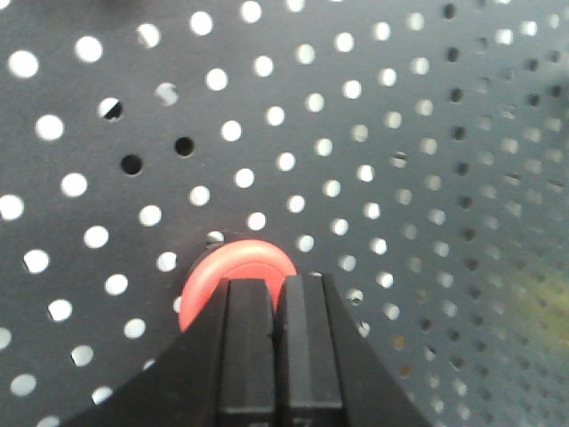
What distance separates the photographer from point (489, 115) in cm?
19.3

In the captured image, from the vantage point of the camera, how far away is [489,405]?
0.234 m

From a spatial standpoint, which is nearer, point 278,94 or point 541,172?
point 278,94

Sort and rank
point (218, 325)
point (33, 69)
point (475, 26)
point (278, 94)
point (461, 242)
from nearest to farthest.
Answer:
point (218, 325), point (33, 69), point (278, 94), point (475, 26), point (461, 242)

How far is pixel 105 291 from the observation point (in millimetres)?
133

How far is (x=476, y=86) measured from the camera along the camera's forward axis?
0.186 m

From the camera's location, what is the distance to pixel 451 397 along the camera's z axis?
0.217 m

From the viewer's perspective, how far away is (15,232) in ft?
0.390

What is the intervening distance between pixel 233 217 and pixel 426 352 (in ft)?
0.384

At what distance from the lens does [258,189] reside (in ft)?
0.488

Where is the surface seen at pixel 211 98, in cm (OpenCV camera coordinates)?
(-1.9, -2.9, 13.3)

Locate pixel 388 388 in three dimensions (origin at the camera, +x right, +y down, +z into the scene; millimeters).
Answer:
(19, 32, 72)

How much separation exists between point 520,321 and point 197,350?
0.214 m

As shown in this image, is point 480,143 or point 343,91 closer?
point 343,91

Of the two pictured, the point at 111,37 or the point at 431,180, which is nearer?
the point at 111,37

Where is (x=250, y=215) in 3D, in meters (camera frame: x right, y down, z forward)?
(-0.008, 0.007, 0.150)

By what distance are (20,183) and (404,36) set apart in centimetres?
13.6

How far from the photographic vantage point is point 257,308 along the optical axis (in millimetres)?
97

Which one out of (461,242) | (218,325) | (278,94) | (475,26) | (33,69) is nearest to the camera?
(218,325)

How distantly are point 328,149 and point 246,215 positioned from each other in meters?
0.037

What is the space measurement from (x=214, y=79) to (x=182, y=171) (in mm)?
29

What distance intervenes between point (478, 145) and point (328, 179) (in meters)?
0.080

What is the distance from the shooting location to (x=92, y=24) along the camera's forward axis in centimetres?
11.8
